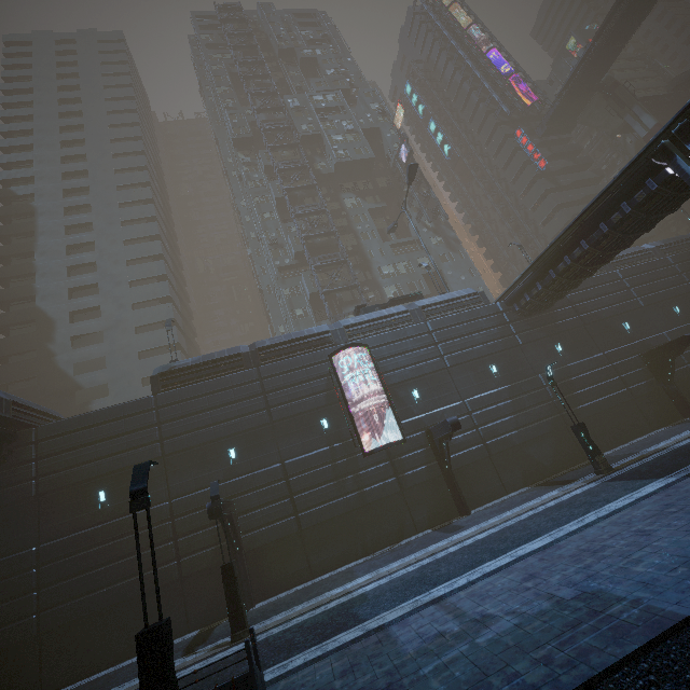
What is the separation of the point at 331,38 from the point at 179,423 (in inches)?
3019

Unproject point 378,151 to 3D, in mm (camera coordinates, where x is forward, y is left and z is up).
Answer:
(52875, -5205, 29660)

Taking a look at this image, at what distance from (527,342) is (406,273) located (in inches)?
860

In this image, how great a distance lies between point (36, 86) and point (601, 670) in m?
77.8

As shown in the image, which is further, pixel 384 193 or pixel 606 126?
pixel 606 126

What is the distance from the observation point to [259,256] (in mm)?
46062

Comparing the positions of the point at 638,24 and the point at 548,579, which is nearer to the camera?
the point at 548,579

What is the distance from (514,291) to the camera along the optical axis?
24625 mm

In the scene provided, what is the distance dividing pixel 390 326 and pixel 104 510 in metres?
19.7

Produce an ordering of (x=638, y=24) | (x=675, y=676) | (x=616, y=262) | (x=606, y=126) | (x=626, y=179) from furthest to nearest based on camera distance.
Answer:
(x=606, y=126) > (x=638, y=24) > (x=616, y=262) > (x=626, y=179) > (x=675, y=676)

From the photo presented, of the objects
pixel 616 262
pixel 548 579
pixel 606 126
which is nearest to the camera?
pixel 548 579

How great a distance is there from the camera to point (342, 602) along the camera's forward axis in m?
12.4

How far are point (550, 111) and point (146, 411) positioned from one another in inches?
2526

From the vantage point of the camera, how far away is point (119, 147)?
46750 mm

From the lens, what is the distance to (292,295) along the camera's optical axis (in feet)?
133

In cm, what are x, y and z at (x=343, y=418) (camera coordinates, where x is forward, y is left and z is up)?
(2108, 10, -451)

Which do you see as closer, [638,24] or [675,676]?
[675,676]

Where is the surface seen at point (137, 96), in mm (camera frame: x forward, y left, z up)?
(54375, 32710, 39167)

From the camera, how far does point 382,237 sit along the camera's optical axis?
1884 inches

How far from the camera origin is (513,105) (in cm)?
5369

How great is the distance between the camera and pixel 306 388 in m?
21.4

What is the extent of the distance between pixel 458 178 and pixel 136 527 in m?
71.1

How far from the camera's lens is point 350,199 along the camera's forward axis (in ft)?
158
